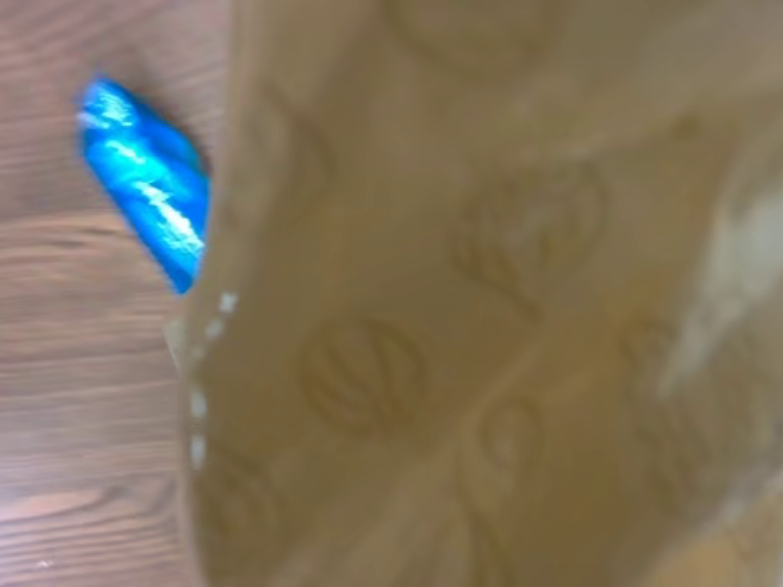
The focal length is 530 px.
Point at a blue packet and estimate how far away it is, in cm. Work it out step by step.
Pixel: (142, 157)
Opposite edges: (114, 203), (193, 148)
Size in pixels = sqrt((193 - 114)^2 + (203 - 148)^2) = 96 px
True size ≈ 4.1 cm
Depth = focal length * true size / size in pixels = 530 * 4.1 / 96 = 22.6 cm
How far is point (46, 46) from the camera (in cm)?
24.8
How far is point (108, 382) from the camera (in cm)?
29.7
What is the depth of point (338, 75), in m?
0.254
